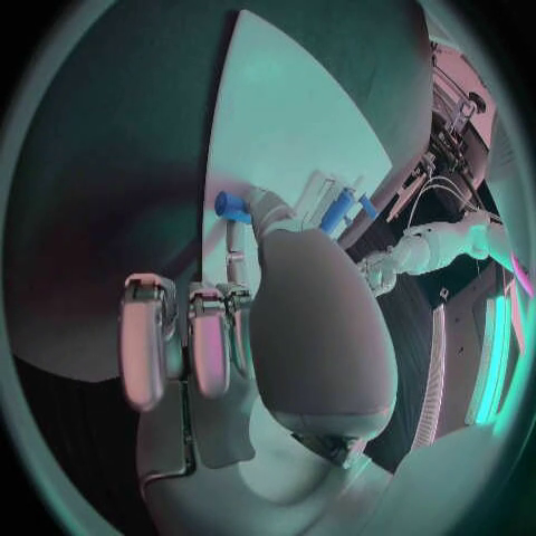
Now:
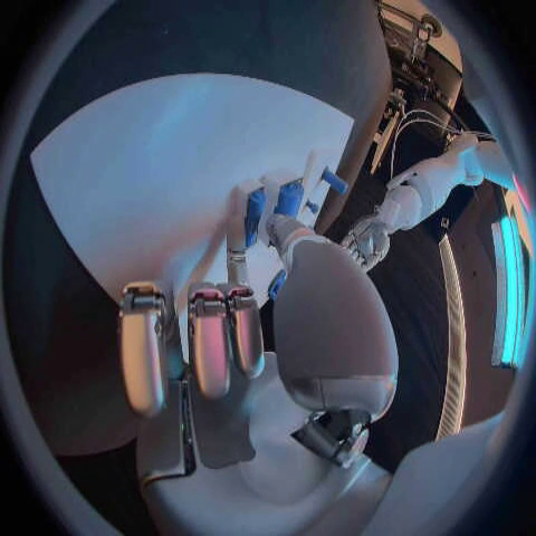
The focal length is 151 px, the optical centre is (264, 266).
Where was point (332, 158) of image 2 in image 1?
[369, 186]
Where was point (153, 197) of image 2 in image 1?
[282, 132]
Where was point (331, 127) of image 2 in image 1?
[378, 162]
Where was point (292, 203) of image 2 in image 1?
[348, 202]
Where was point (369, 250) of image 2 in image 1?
[377, 281]
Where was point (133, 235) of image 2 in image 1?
[255, 147]
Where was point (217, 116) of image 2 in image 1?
[333, 113]
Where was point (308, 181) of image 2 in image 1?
[354, 196]
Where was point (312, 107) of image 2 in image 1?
[374, 141]
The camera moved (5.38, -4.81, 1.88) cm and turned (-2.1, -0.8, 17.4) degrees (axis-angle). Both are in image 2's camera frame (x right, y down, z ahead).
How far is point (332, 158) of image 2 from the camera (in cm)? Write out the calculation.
In image 1: (369, 186)
Lens distortion: too large to triangulate
Depth by eye ~ 22.4 cm
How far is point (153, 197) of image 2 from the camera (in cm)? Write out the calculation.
In image 1: (282, 132)
Lens distortion: too large to triangulate
Depth by eye ~ 6.9 cm
